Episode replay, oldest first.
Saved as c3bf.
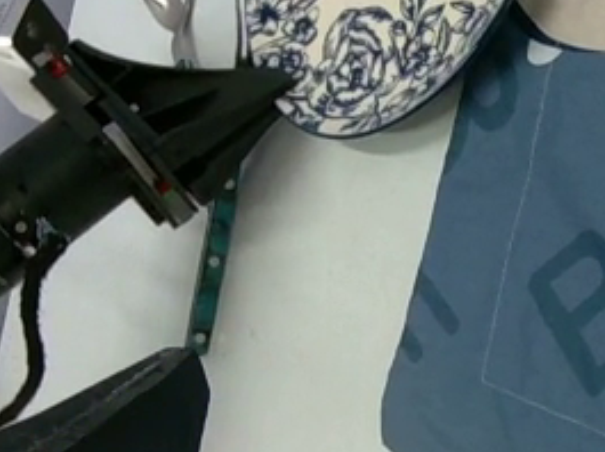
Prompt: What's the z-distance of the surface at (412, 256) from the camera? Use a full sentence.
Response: From the viewpoint of this photo, the surface at (412, 256) is 414 millimetres away.

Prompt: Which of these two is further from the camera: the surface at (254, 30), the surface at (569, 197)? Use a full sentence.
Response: When the surface at (254, 30) and the surface at (569, 197) are compared by camera distance, the farther is the surface at (254, 30).

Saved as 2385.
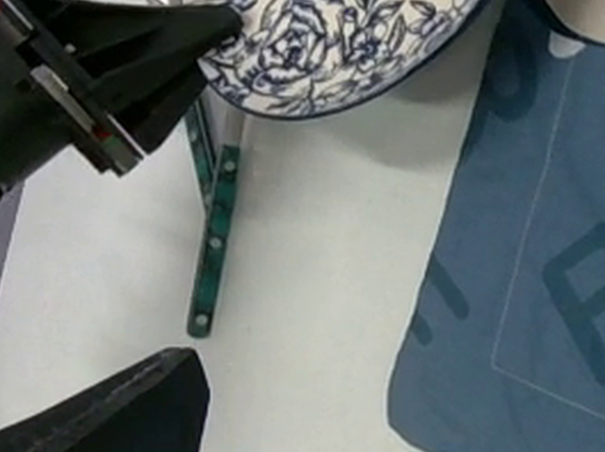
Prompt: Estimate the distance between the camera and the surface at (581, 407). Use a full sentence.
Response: From where the picture was taken, the surface at (581, 407) is about 336 millimetres away.

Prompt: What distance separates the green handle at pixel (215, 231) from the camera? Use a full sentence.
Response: The image puts the green handle at pixel (215, 231) at a depth of 547 millimetres.

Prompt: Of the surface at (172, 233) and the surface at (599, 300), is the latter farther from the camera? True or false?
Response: False

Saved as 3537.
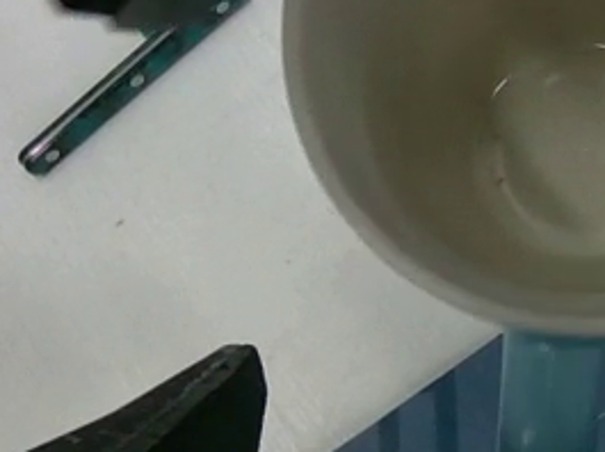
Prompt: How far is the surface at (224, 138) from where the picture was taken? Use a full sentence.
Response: The camera sees the surface at (224, 138) at a depth of 380 millimetres.

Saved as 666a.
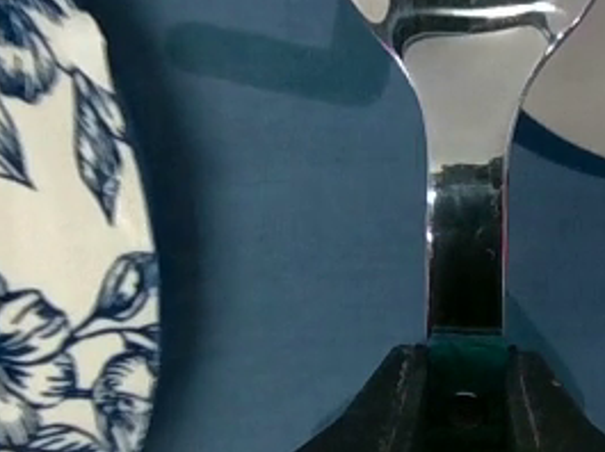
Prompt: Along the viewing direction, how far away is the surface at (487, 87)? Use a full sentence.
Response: The distance between the lens and the surface at (487, 87) is 123 millimetres.

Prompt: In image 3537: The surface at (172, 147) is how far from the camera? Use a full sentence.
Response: In camera coordinates, the surface at (172, 147) has a depth of 384 millimetres.

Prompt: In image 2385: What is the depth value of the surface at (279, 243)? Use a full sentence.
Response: In camera coordinates, the surface at (279, 243) has a depth of 508 millimetres.

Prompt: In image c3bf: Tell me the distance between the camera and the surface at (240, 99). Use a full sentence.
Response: The estimated depth of the surface at (240, 99) from the camera is 478 millimetres.

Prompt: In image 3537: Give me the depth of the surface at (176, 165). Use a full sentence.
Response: From the look of it, the surface at (176, 165) is 382 millimetres from the camera.

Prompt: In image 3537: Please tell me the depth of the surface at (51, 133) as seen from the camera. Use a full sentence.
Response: Measured from the camera, the surface at (51, 133) is 385 millimetres away.

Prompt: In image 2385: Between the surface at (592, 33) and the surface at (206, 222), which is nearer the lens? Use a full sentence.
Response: Between the surface at (206, 222) and the surface at (592, 33), the one more in the foreground is the surface at (592, 33).

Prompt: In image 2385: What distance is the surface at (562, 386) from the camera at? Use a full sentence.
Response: The surface at (562, 386) sits 345 millimetres from the camera.

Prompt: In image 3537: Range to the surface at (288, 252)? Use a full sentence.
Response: The surface at (288, 252) is at a depth of 368 millimetres.

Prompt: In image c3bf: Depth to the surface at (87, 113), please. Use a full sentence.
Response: The scene depth at the surface at (87, 113) is 456 millimetres.

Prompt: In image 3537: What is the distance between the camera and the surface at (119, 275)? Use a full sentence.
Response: The image puts the surface at (119, 275) at a depth of 381 millimetres.

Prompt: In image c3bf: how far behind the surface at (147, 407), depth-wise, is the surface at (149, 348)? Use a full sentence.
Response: The camera's distance to the surface at (149, 348) is greater than its distance to the surface at (147, 407) by 469 millimetres.

